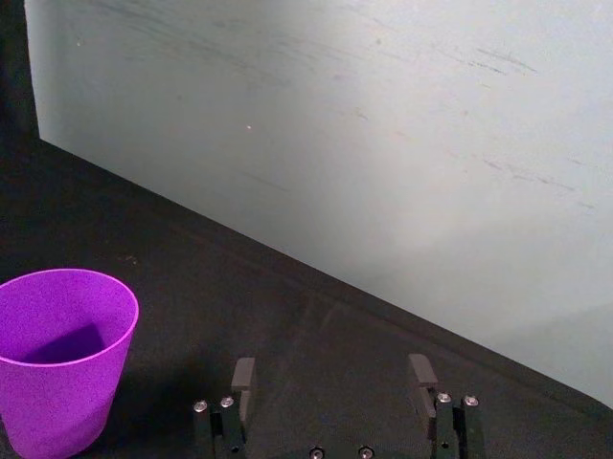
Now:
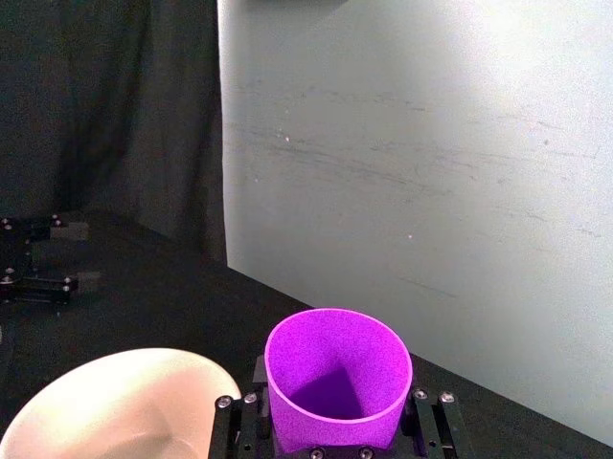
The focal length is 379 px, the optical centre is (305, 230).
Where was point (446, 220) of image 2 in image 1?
[284, 113]
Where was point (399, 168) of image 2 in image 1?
[242, 51]
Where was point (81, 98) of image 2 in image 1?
out of view
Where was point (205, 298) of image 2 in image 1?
out of view
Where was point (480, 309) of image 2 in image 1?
[308, 204]
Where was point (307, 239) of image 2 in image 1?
[141, 124]
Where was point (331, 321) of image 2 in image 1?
moved
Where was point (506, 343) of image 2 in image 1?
[326, 236]
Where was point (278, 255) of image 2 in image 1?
[107, 141]
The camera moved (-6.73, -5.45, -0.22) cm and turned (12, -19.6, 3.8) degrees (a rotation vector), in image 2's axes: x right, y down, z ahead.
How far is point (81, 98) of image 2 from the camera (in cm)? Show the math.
Same point in image 1: out of view, so can't triangulate
Depth by eye ≈ 76.8 cm
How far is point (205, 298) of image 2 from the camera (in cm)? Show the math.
Same point in image 1: out of view, so can't triangulate
Depth by eye ≈ 52.1 cm
